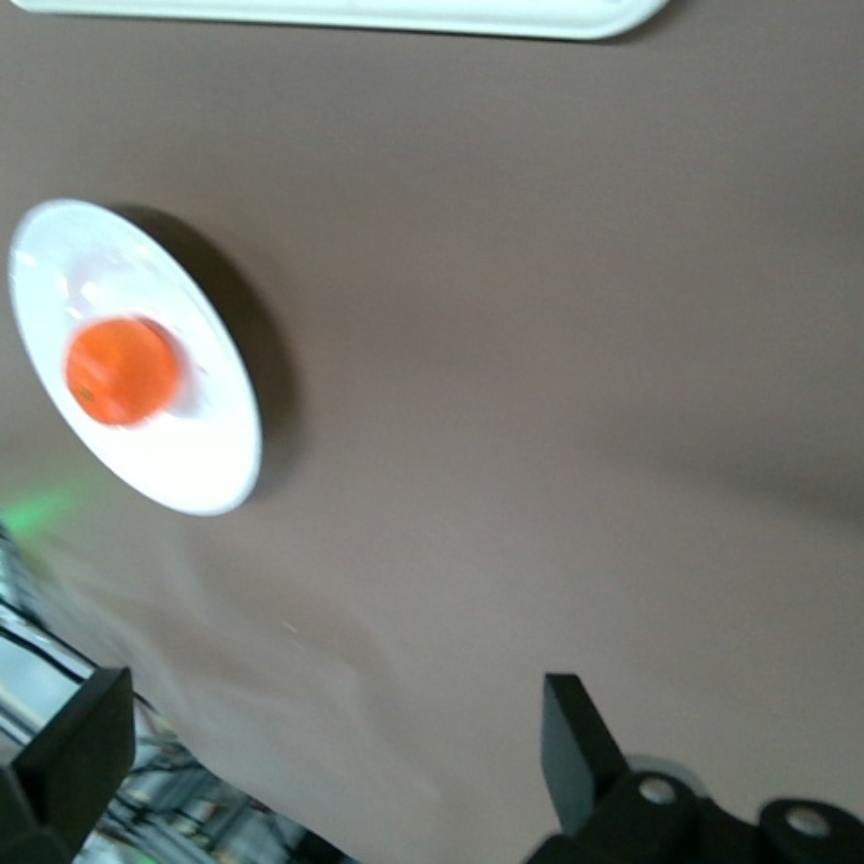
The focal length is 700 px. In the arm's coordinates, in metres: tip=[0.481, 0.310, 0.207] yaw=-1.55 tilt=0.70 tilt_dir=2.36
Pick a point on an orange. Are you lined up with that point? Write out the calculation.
Orange: at (121, 369)
Going straight down, the gripper lands at: (599, 351)
Offset right in the picture ≈ -0.275 m
Offset up in the picture ≈ -0.061 m
Picture right, in the arm's axes = (cos(yaw), sin(yaw)) = (cos(-1.55), sin(-1.55)) = (0.021, -1.000)
Picture up, in the arm's axes = (-sin(yaw), cos(yaw)) = (1.000, 0.021)
Move = offset right * picture right + offset up * picture up = -0.275 * (0.021, -1.000) + (-0.061) * (1.000, 0.021) = (-0.067, 0.274) m
Goal = tip + move = (0.481, 0.310) + (-0.067, 0.274) = (0.414, 0.584) m
Length of the move = sqrt((-0.067)^2 + 0.274^2) = 0.282 m
Lined up (within 0.02 m)? 0.282 >= 0.02, so no
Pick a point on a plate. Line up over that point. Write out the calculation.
Plate: at (200, 454)
Going straight down, the gripper lands at: (599, 351)
Offset right in the picture ≈ -0.257 m
Offset up in the picture ≈ -0.139 m
Picture right, in the arm's axes = (cos(yaw), sin(yaw)) = (cos(-1.55), sin(-1.55)) = (0.021, -1.000)
Picture up, in the arm's axes = (-sin(yaw), cos(yaw)) = (1.000, 0.021)
Move = offset right * picture right + offset up * picture up = -0.257 * (0.021, -1.000) + (-0.139) * (1.000, 0.021) = (-0.144, 0.254) m
Goal = tip + move = (0.481, 0.310) + (-0.144, 0.254) = (0.337, 0.564) m
Length of the move = sqrt((-0.144)^2 + 0.254^2) = 0.292 m
Lined up to begin with (within 0.02 m)? 0.292 >= 0.02, so no
